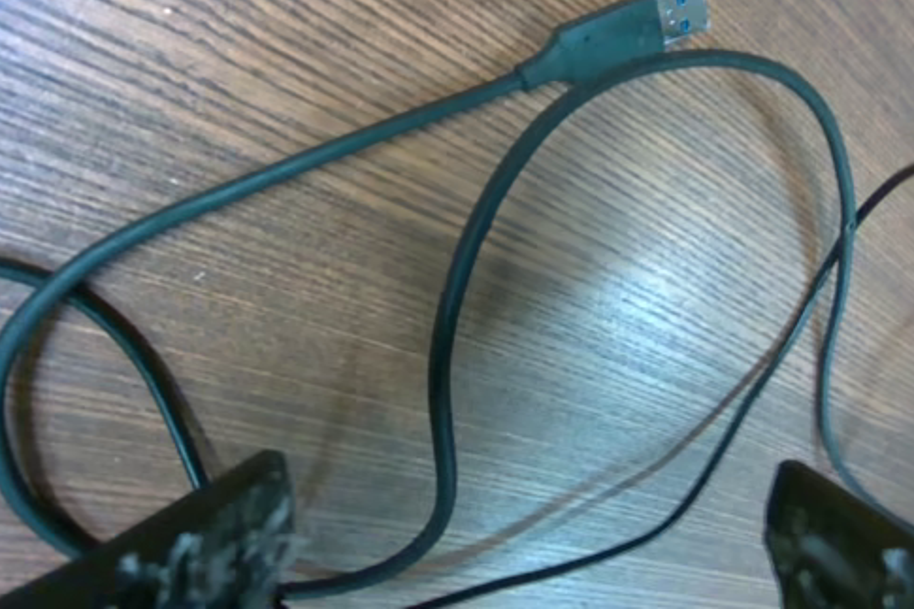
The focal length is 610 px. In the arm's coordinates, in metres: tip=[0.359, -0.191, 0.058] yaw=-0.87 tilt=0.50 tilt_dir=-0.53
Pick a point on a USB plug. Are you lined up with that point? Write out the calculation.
USB plug: pixel (626, 32)
Where the gripper would land: (407, 330)
Error right in the picture ≈ 0.055 m
Error up in the picture ≈ 0.073 m
Picture right, in the arm's axes = (cos(yaw), sin(yaw)) = (cos(-0.87), sin(-0.87)) = (0.645, -0.764)
Picture up, in the arm's axes = (-sin(yaw), cos(yaw)) = (0.764, 0.645)
Move = error right × picture right + error up × picture up = 0.055 × (0.645, -0.764) + 0.073 × (0.764, 0.645) = (0.091, 0.005) m
Goal = tip + move = (0.359, -0.191) + (0.091, 0.005) = (0.450, -0.186) m
Distance to move = √(0.091² + 0.005²) = 0.091 m
Lined up (within 0.02 m)? 0.091 ≥ 0.02, so no
